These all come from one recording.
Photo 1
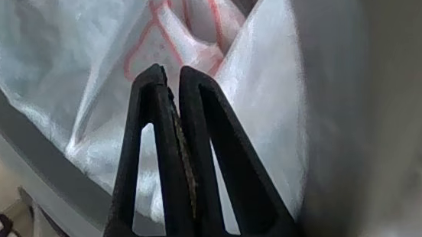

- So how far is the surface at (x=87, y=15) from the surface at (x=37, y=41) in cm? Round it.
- About 3 cm apart.
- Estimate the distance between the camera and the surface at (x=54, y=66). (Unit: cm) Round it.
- Its depth is about 22 cm.
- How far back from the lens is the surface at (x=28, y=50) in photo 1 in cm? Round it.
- Roughly 22 cm from the viewpoint.
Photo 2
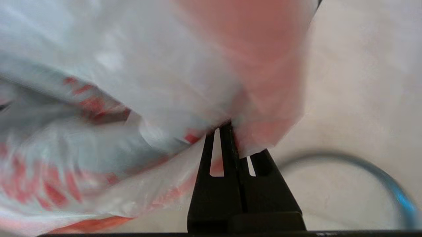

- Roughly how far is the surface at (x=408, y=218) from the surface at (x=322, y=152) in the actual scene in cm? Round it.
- roughly 17 cm
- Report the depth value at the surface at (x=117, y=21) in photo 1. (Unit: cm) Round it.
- Its depth is about 21 cm.
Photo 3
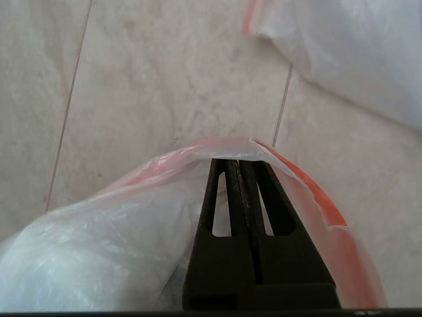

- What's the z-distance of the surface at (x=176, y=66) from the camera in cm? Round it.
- About 39 cm from the camera.
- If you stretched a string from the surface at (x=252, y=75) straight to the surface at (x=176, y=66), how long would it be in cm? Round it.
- Just about 11 cm.
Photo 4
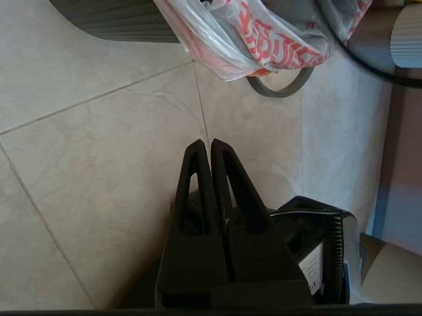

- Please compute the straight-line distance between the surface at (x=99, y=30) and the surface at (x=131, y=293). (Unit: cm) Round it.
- roughly 42 cm
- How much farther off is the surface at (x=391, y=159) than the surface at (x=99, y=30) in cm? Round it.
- The gap is 87 cm.
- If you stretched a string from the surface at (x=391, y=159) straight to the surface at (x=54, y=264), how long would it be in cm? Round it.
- That's roughly 124 cm.
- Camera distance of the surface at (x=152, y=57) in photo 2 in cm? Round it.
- Maybe 11 cm.
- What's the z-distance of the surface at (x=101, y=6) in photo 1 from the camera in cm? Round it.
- 21 cm from the camera.
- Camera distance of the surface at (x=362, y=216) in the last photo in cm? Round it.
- Estimated at 123 cm.
